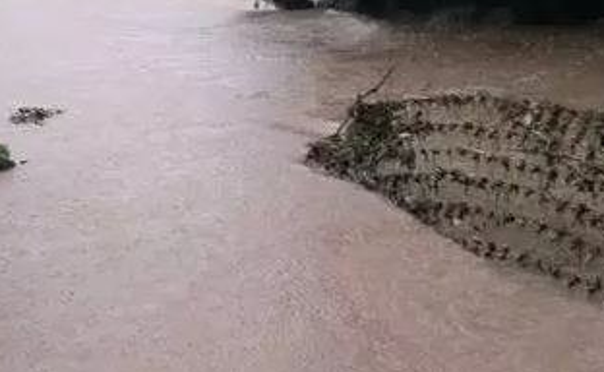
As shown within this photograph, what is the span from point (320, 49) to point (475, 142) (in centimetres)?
494

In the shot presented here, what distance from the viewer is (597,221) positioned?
5.32 meters

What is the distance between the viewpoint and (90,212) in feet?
21.0

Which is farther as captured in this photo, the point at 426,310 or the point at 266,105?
the point at 266,105

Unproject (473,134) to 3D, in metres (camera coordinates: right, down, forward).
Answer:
(1.05, -0.31, 6.70)

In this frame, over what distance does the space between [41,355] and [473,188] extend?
8.72 feet

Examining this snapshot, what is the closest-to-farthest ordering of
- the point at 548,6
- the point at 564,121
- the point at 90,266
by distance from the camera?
the point at 90,266 < the point at 564,121 < the point at 548,6

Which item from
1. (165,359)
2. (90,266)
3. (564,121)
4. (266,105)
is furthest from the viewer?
(266,105)

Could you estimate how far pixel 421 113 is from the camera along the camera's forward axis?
711 centimetres

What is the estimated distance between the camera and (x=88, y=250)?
5766mm

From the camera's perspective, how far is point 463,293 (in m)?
5.01

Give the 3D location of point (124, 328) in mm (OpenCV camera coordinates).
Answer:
(-784, 630, 4824)

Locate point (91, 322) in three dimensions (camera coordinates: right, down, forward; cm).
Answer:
(-94, 61, 489)

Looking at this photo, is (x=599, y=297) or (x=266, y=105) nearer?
(x=599, y=297)

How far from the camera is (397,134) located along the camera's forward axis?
684 centimetres

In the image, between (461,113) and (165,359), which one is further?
(461,113)

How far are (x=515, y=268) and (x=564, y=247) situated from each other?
0.33 m

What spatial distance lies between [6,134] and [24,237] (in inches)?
94.8

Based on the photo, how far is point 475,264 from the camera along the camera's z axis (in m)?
5.34

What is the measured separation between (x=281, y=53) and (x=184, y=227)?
210 inches

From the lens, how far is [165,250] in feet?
18.8

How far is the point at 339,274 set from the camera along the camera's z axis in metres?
5.33

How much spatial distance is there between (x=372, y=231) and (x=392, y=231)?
0.34 ft
